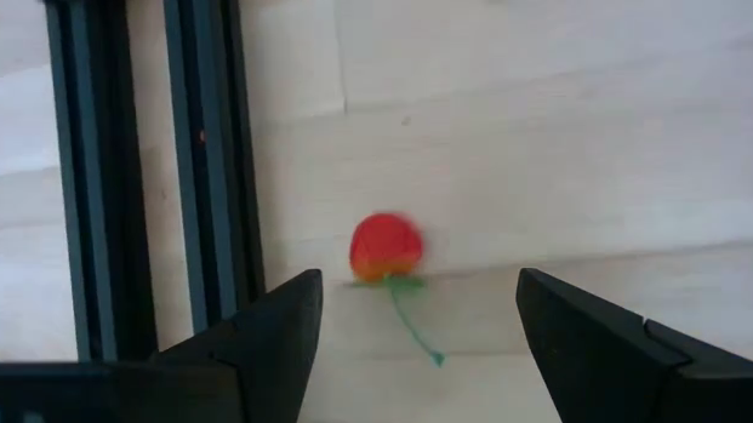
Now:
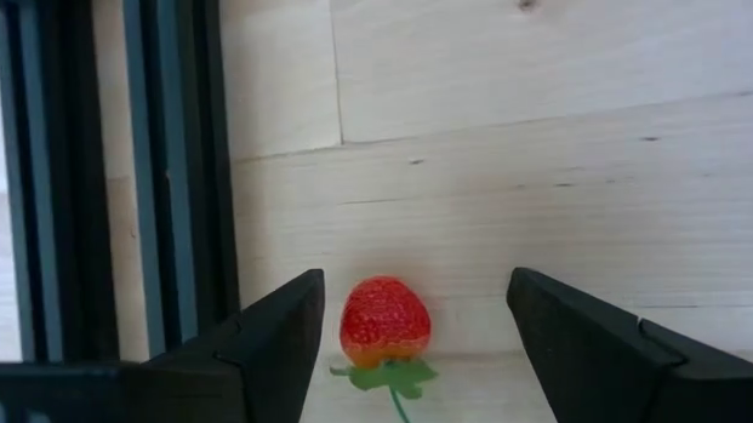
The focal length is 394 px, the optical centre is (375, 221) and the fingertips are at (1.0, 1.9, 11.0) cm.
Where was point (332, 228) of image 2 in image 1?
[337, 177]
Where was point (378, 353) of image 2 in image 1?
[381, 266]
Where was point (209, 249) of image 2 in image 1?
[241, 200]
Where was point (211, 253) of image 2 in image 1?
[242, 204]
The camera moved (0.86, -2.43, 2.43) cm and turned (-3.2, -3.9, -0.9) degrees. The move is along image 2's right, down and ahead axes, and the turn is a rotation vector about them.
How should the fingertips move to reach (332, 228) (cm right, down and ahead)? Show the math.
Same point in image 1: (337, 177)
Lens distortion: small
With the camera's turn undone = (337, 177) rotated by (3.2, 3.9, 0.9) degrees = (365, 154)
Disparity in y = 154 - 228 = -74 px
Pixels from centre = 154 - 221 = -67 px
Depth = (focal length * move down - pixels from centre * move ahead) / disparity = (394 * (-2.43) - (-67) * 2.43) / (-74) = (-957.42 - (-162.81)) / (-74) = -794.61 / (-74) = 10.7 cm
Right of the camera = (x - centre x) * depth / focal length = (332 - 375) * 10.7 / 394 = -1.2 cm
Down from the camera = (y - centre y) * depth / focal length = (228 - 221) * 10.7 / 394 = 0.2 cm
From the fingertips = (right, down, depth) - fingertips = (-1.2, 0.2, 10.7) - (1.0, 1.9, 11.0) = (-2.2, -1.7, -0.3) cm
Would closing now pinch that exact spot? maybe
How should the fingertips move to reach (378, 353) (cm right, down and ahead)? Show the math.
Same point in image 1: (381, 266)
Lens distortion: small
With the camera's turn undone = (381, 266) rotated by (3.2, 3.9, 0.9) degrees = (407, 244)
Disparity in y = 244 - 353 = -109 px
Pixels from centre = 244 - 221 = 23 px
Depth = (focal length * move down - pixels from centre * move ahead) / disparity = (394 * (-2.43) - 23 * 2.43) / (-109) = (-957.42 - 55.89) / (-109) = -1013.31 / (-109) = 9.3 cm
Right of the camera = (x - centre x) * depth / focal length = (378 - 375) * 9.3 / 394 = 0.1 cm
Down from the camera = (y - centre y) * depth / focal length = (353 - 221) * 9.3 / 394 = 3.1 cm
From the fingertips = (right, down, depth) - fingertips = (0.1, 3.1, 9.3) - (1.0, 1.9, 11.0) = (-0.9, 1.2, -1.7) cm
Would closing now pinch that exact spot? yes
